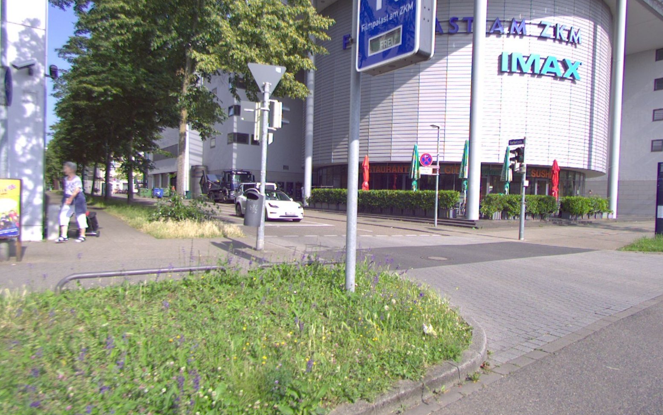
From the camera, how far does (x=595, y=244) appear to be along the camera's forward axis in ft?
45.6

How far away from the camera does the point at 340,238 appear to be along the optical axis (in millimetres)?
12601

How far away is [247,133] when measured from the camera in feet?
156

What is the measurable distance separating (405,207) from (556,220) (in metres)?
8.58

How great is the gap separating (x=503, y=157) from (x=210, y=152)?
36.3 metres

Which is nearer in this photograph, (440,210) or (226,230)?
(226,230)

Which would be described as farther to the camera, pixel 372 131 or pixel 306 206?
pixel 306 206

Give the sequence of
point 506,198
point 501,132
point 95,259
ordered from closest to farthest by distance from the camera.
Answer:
point 95,259 → point 506,198 → point 501,132

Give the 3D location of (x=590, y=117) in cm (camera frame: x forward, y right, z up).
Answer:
(3077, 1909, 639)

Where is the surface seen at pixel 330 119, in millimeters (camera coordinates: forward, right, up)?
(34484, -79, 6823)

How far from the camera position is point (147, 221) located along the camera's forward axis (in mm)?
12109

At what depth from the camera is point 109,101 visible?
20.9m

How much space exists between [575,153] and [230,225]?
27.4 metres

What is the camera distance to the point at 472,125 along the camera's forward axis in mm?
20689

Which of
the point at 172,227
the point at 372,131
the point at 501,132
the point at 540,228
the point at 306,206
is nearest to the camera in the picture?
the point at 172,227

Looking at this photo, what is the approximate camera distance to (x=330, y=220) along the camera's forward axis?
22245mm

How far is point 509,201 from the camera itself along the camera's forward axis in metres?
22.0

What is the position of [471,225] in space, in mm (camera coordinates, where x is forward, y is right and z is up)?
(19329, 6431, -774)

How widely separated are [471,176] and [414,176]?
674 centimetres

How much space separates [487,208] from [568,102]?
14477 mm

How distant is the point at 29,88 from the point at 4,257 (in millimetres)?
3794

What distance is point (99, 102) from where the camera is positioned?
2070 cm

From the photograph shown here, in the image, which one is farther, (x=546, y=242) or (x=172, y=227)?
(x=546, y=242)
